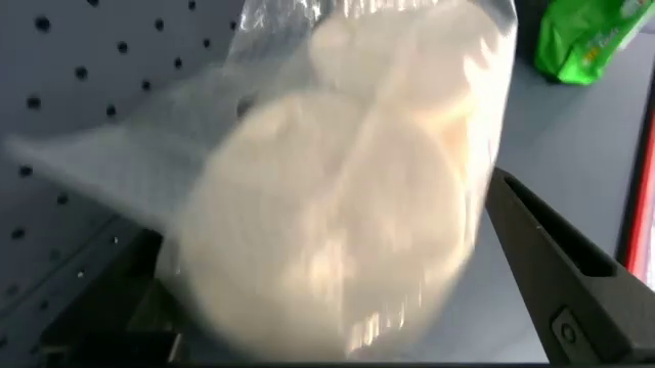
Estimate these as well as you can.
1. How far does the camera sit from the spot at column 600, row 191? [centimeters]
26.5 cm
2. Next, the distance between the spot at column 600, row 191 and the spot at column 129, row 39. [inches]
13.7 in
